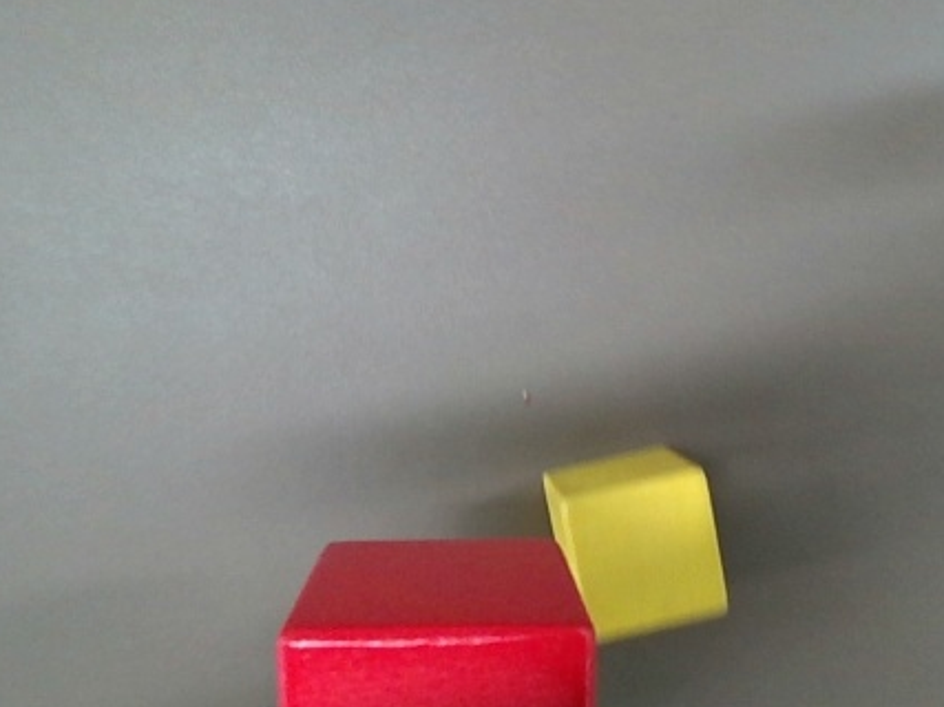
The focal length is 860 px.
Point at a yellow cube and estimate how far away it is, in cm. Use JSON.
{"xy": [633, 518], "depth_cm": 28.3}
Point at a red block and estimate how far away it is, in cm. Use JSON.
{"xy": [436, 661], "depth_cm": 13.6}
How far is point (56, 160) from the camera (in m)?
0.293
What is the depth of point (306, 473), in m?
0.316
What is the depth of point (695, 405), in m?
0.323
